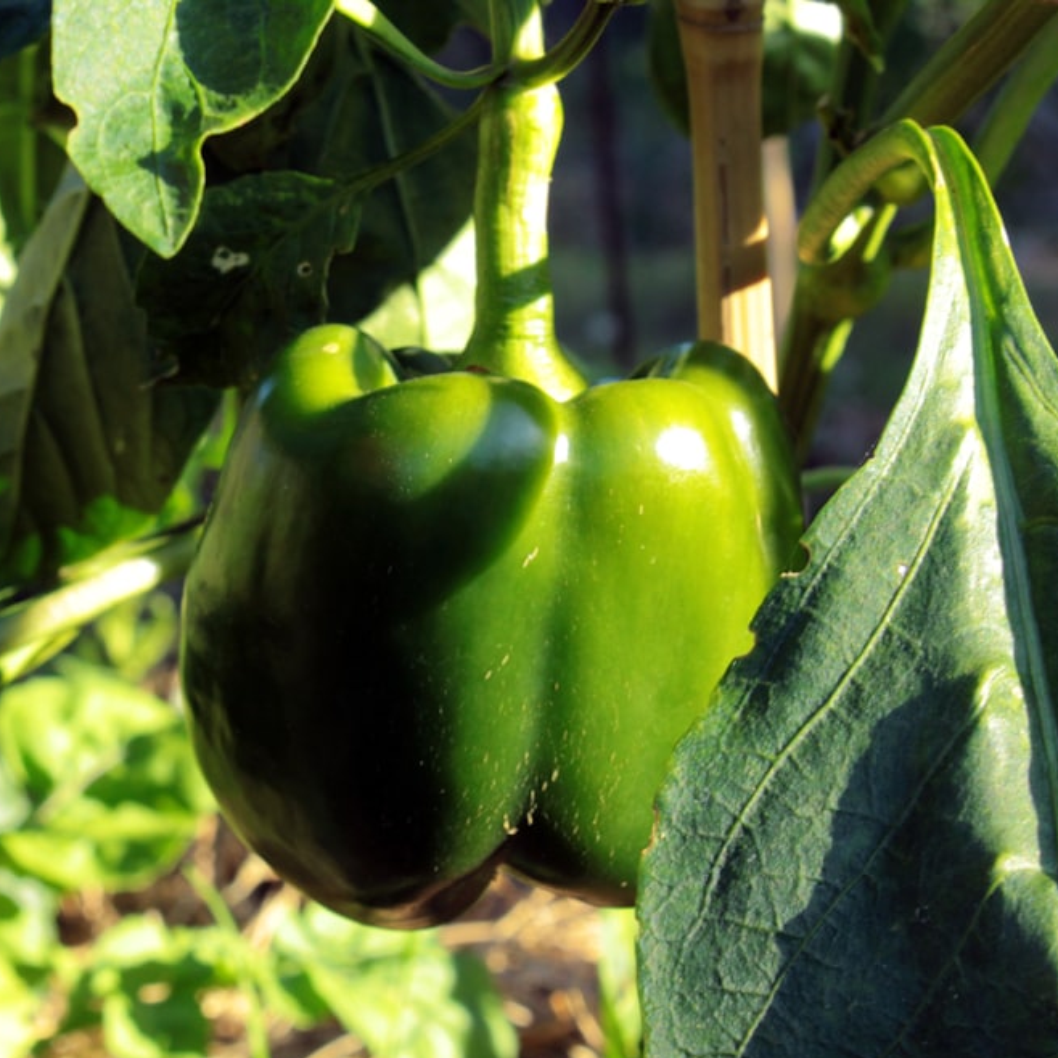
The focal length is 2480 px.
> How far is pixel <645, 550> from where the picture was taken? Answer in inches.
Approximately 13.2 in.
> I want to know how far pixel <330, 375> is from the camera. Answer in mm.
Approximately 340 mm.
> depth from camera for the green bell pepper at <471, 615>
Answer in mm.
Approximately 331 mm.
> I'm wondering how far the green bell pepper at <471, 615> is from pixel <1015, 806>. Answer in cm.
Approximately 7.5 cm.
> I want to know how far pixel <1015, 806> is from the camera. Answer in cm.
Approximately 29.6 cm.
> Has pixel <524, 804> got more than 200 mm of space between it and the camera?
Yes.
